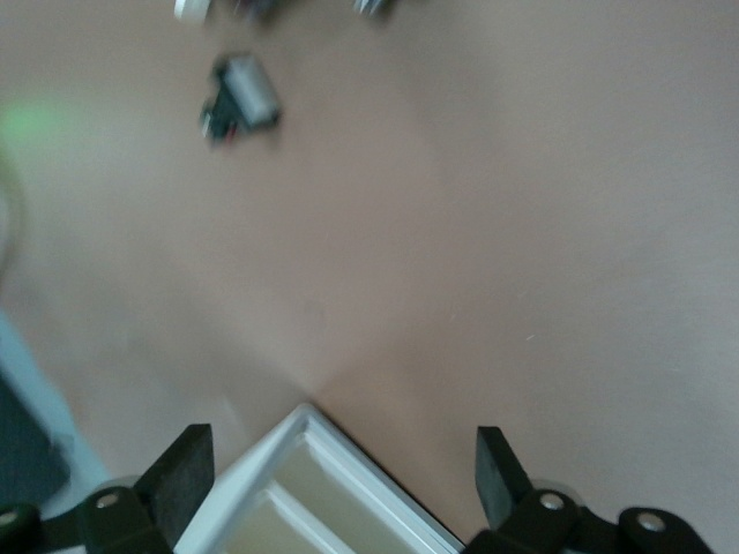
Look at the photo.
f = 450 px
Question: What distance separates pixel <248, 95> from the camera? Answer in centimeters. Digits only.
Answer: 31.0

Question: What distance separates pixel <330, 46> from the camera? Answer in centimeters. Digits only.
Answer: 30.1

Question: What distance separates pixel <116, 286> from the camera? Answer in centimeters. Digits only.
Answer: 49.5

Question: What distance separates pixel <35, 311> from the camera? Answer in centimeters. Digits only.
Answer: 57.9

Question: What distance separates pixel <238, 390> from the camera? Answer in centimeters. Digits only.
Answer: 48.9

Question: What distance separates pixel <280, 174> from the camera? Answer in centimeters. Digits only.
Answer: 35.8

